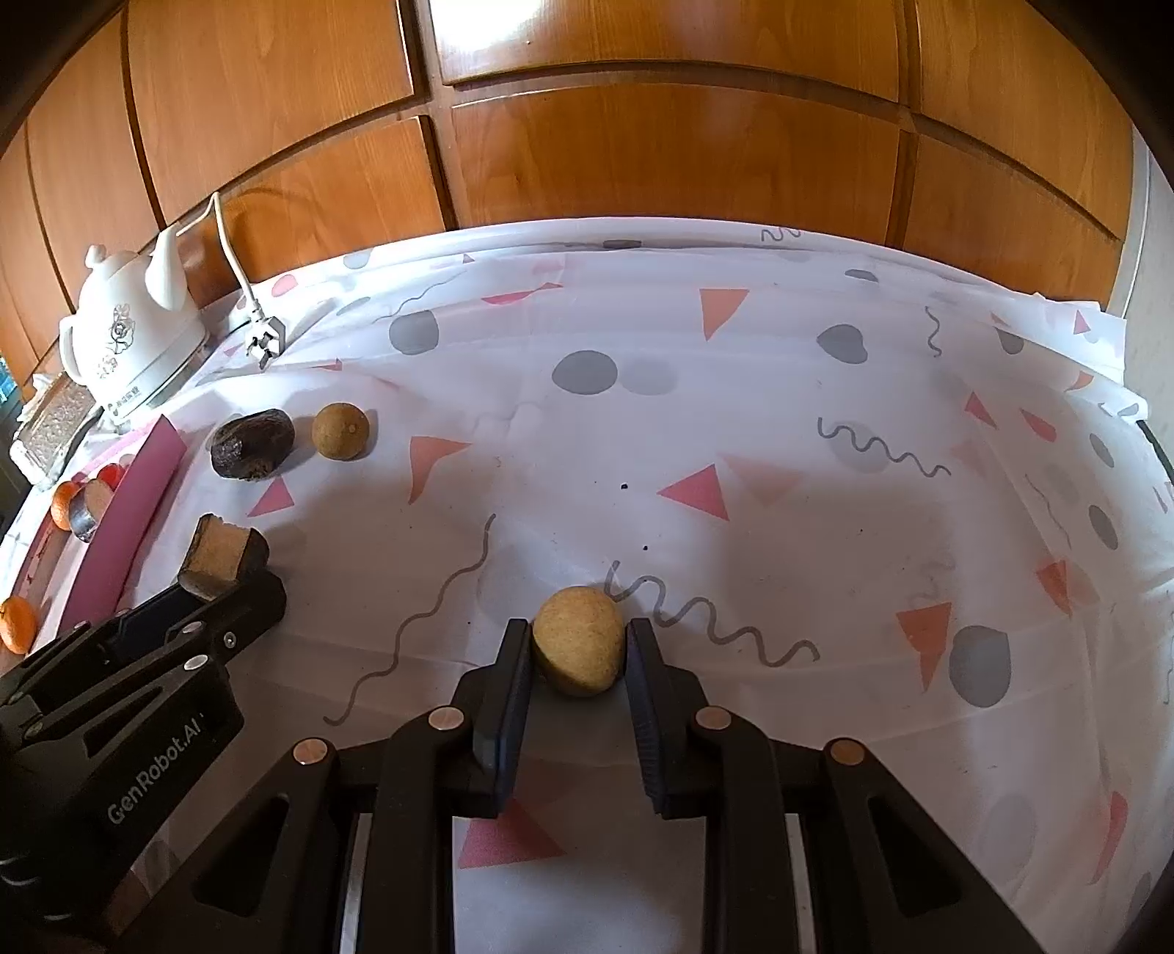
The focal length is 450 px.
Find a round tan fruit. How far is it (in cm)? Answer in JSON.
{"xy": [578, 640], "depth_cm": 10.7}
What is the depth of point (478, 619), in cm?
12.9
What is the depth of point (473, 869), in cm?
8.2
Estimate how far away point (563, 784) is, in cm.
9.6
